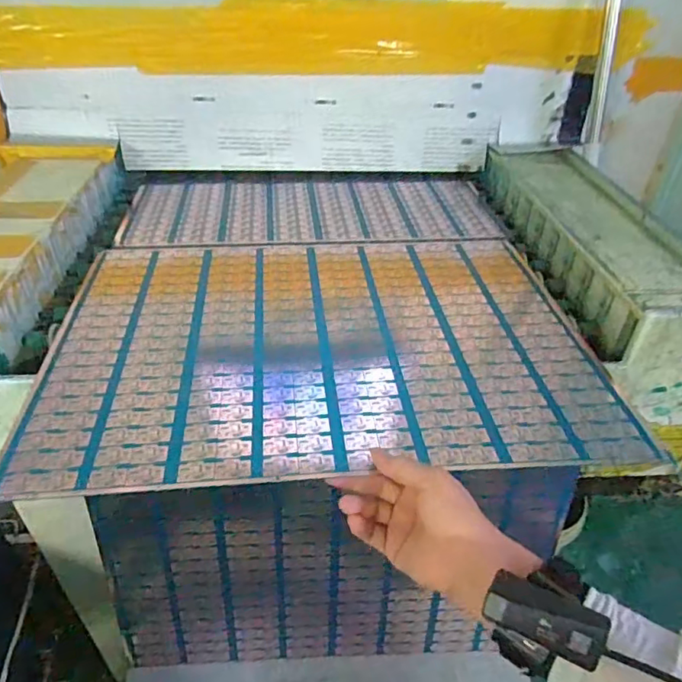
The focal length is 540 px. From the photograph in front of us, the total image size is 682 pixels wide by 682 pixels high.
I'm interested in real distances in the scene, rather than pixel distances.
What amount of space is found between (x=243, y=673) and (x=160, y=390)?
0.521m

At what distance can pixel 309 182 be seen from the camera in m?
1.058

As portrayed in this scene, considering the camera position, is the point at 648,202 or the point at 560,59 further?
the point at 648,202

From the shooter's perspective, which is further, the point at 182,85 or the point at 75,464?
the point at 182,85

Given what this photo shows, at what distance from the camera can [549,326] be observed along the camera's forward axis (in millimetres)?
674

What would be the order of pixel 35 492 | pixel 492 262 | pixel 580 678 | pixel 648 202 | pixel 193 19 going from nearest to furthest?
pixel 580 678 → pixel 35 492 → pixel 492 262 → pixel 193 19 → pixel 648 202

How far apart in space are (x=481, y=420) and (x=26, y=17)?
0.968 m

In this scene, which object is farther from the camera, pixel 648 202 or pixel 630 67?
pixel 648 202

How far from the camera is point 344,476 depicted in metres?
0.473

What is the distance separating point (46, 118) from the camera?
0.988 metres

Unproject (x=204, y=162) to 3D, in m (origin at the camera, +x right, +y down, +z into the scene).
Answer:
(-0.262, -0.337, 1.057)

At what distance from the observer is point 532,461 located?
0.489 m

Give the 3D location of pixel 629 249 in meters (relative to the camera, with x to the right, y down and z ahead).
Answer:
(0.386, -0.121, 0.747)

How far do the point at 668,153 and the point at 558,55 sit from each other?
16.40 inches

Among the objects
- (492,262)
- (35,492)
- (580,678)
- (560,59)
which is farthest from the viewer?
(560,59)

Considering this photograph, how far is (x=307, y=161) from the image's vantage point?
1.067 meters

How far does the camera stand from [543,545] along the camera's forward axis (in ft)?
2.354

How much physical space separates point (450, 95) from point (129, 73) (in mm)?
578

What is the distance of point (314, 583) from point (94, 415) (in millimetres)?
405

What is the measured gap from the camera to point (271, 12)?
0.942 m

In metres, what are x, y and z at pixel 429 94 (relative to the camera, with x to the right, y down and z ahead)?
(0.164, -0.453, 1.045)

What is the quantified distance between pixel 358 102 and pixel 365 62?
6.6 cm

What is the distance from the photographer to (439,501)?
0.417 m
